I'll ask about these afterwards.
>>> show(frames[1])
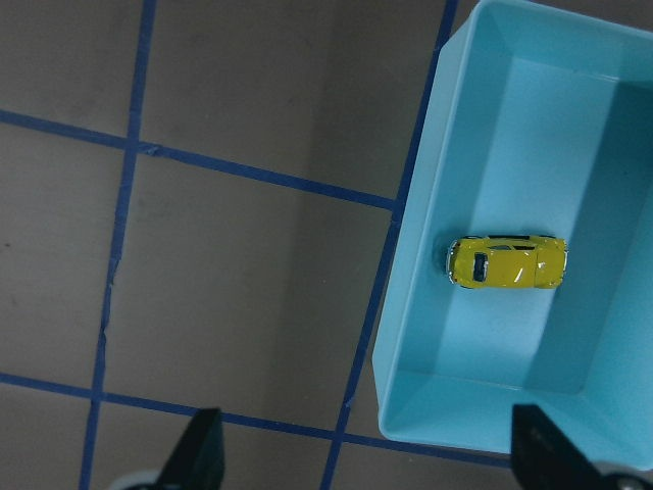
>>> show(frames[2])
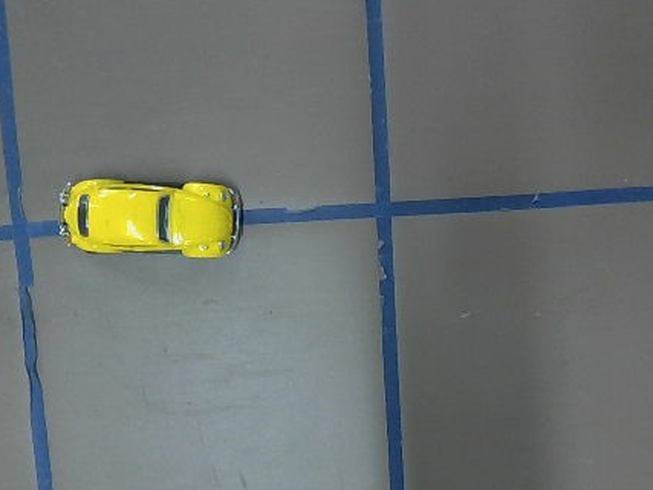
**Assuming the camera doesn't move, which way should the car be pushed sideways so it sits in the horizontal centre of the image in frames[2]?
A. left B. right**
B

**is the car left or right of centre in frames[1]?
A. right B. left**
A

